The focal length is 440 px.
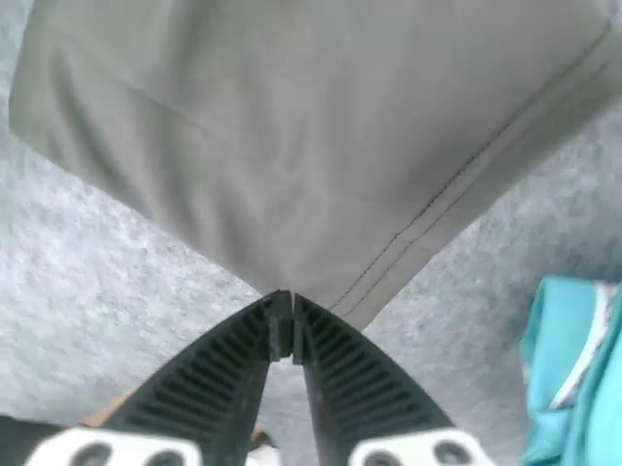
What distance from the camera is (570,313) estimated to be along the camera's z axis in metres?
0.178

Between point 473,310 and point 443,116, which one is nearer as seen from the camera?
point 443,116

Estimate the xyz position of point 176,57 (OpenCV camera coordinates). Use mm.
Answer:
(-57, -69, 174)

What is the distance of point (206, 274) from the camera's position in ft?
0.716

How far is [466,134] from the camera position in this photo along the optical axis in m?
0.183

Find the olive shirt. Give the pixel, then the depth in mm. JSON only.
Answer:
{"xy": [311, 146], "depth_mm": 188}

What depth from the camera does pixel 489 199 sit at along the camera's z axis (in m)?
0.195

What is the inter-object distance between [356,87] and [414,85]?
2.3 cm

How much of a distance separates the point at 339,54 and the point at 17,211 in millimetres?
164

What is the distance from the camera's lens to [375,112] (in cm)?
18.1

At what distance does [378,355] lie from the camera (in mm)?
103

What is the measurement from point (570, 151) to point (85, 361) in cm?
26.5

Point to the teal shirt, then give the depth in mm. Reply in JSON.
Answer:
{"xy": [573, 389], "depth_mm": 181}

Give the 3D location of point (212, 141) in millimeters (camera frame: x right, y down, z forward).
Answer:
(-46, -40, 188)

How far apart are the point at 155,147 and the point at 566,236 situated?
0.188 metres

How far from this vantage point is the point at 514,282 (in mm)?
214

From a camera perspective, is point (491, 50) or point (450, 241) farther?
point (450, 241)

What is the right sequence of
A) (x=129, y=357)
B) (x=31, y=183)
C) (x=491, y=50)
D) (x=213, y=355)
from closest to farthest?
(x=213, y=355) → (x=491, y=50) → (x=31, y=183) → (x=129, y=357)

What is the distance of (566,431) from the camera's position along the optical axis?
18.1cm
